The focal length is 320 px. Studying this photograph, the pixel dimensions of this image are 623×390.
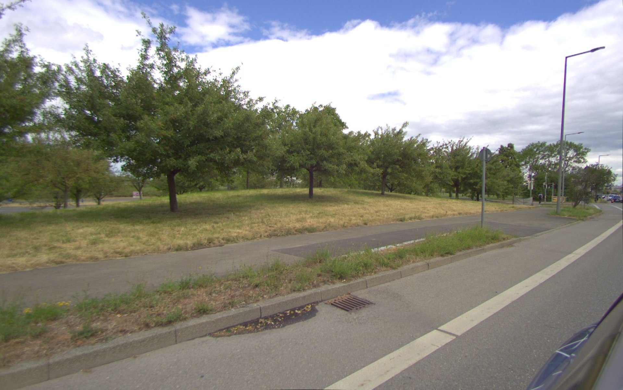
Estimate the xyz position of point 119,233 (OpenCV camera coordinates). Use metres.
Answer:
(-4.83, 1.04, 8.29)

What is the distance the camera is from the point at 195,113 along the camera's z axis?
9.34 metres

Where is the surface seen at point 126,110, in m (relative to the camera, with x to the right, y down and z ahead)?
(-5.45, -2.33, 9.73)

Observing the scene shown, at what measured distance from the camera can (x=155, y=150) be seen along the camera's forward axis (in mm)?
9639

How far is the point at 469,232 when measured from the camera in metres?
9.23

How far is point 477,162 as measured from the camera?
32.4 m

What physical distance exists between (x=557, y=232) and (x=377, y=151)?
11468 mm

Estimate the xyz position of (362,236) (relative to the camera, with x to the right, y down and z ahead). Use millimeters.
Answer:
(1647, 1303, 9580)

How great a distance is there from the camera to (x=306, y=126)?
60.1ft

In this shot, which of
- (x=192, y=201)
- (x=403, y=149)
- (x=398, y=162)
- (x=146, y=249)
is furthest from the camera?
(x=398, y=162)

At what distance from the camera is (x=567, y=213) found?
2079cm

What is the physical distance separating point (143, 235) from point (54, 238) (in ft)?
5.94

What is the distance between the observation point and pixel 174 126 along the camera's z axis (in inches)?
418

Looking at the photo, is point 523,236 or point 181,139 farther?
point 523,236

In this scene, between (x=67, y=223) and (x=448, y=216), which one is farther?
(x=448, y=216)

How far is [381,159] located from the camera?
72.9 ft

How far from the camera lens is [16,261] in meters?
5.53

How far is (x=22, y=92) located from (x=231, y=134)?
220 inches

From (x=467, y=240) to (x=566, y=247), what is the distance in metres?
3.36

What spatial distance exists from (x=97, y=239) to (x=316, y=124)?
1249 cm

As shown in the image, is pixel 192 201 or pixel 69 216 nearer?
pixel 69 216

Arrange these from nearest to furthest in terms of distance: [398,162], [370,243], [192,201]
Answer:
[370,243]
[192,201]
[398,162]

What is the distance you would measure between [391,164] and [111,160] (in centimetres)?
1698
